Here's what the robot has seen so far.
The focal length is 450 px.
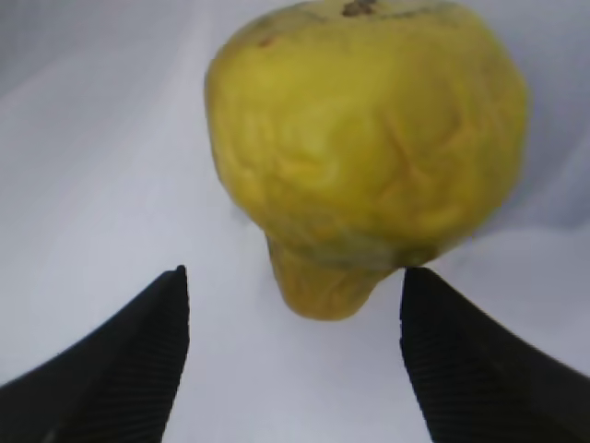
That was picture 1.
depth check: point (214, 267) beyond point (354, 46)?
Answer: Yes.
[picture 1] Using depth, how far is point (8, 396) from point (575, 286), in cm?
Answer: 15.2 centimetres.
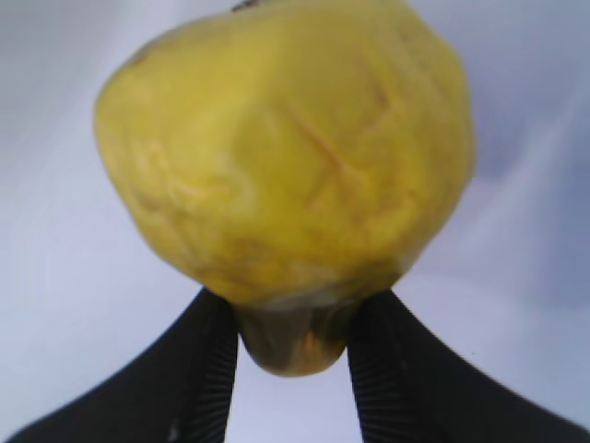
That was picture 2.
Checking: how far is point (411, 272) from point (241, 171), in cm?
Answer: 10.5 centimetres.
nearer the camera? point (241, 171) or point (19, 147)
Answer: Point (241, 171).
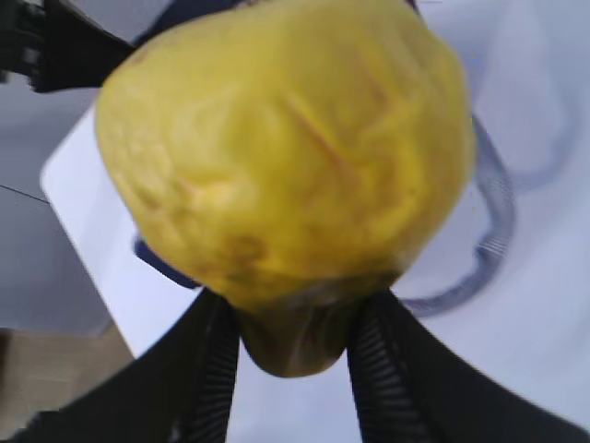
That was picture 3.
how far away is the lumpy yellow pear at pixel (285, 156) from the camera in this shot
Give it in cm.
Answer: 7.2 centimetres.
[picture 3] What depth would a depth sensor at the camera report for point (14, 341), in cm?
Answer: 188.4 centimetres.
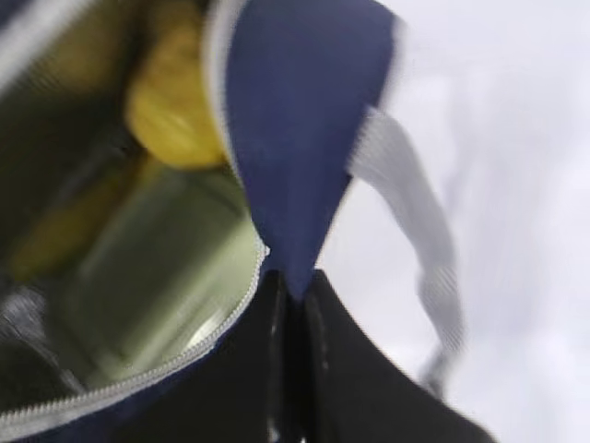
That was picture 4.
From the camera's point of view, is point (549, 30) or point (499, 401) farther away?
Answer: Point (549, 30).
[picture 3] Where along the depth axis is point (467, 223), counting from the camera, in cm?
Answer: 36.7 centimetres.
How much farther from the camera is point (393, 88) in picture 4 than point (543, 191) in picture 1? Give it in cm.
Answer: 21.9 centimetres.
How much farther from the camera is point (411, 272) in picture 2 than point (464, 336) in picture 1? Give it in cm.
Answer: 7.7 centimetres.
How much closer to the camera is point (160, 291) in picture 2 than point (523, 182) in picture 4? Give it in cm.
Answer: 16.1 centimetres.
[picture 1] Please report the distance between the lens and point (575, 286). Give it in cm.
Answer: 14.5 centimetres.
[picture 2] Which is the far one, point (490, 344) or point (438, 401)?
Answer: Point (490, 344).
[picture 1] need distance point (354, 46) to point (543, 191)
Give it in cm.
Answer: 8.7 centimetres.
